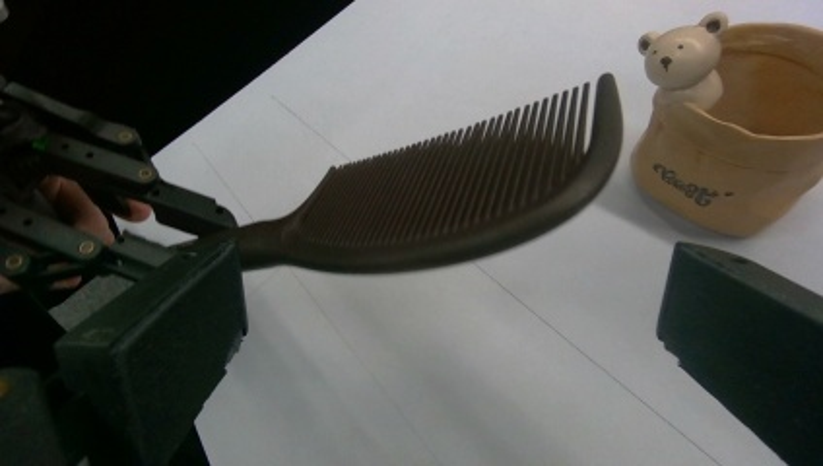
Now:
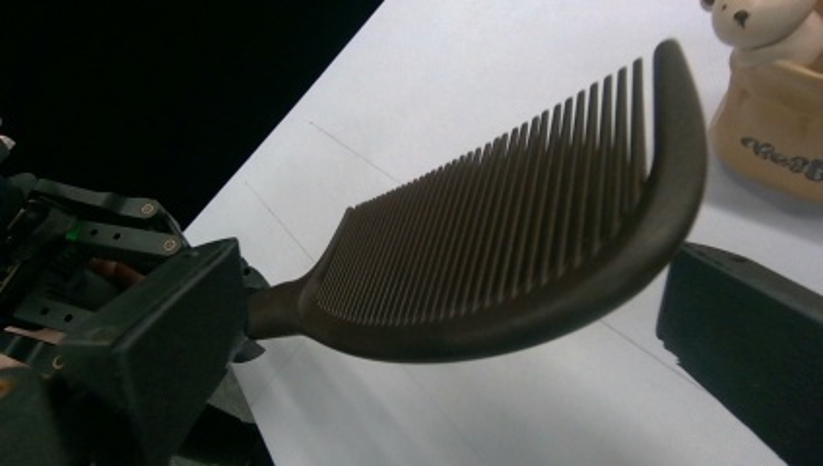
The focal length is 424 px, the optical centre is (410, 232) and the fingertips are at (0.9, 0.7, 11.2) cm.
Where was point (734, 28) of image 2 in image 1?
[660, 69]
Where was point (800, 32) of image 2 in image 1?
[705, 82]
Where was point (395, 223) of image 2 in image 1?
[382, 178]
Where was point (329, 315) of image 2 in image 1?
[314, 244]
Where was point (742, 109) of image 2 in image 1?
[657, 139]
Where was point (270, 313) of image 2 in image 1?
[249, 245]
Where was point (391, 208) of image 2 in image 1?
[377, 168]
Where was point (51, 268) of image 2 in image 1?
[8, 173]
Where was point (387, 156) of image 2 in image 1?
[346, 139]
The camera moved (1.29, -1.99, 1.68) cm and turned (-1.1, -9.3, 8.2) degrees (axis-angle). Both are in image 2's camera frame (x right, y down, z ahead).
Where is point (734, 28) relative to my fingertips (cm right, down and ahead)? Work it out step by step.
Match in image 1: (660, 69)
Lens distortion: small
Without the rotation = (660, 69) rotated by (1.1, 9.3, -8.2) degrees = (735, -4)
Shift in y = -4 - 28 = -32 px
Pixels from centre = -4 - 232 = -236 px
Depth = (focal length * move down - pixels from centre * move ahead) / shift = (424 * (-1.99) - (-236) * 1.68) / (-32) = (-843.76 - (-396.48)) / (-32) = -447.28 / (-32) = 14.0 cm
Right of the camera = (x - centre x) * depth / focal length = (734 - 410) * 14.0 / 424 = 10.7 cm
Down from the camera = (y - centre y) * depth / focal length = (28 - 232) * 14.0 / 424 = -6.7 cm
Offset = (right, down, depth) - fingertips = (10.7, -6.7, 14.0) - (0.9, 0.7, 11.2) = (9.8, -7.4, 2.8) cm
If I closed now, would that point be between the fingertips? no
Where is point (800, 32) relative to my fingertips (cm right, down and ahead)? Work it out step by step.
Match in image 1: (705, 82)
Lens distortion: small
Without the rotation = (705, 82) rotated by (1.1, 9.3, -8.2) degrees = (794, -1)
Shift in y = -1 - 32 = -33 px
Pixels from centre = -1 - 232 = -233 px
Depth = (focal length * move down - pixels from centre * move ahead) / shift = (424 * (-1.99) - (-233) * 1.68) / (-33) = (-843.76 - (-391.44)) / (-33) = -452.32 / (-33) = 13.7 cm
Right of the camera = (x - centre x) * depth / focal length = (800 - 410) * 13.7 / 424 = 12.6 cm
Down from the camera = (y - centre y) * depth / focal length = (32 - 232) * 13.7 / 424 = -6.5 cm
Offset = (right, down, depth) - fingertips = (12.6, -6.5, 13.7) - (0.9, 0.7, 11.2) = (11.7, -7.2, 2.5) cm
If I closed now, would that point be between the fingertips? no
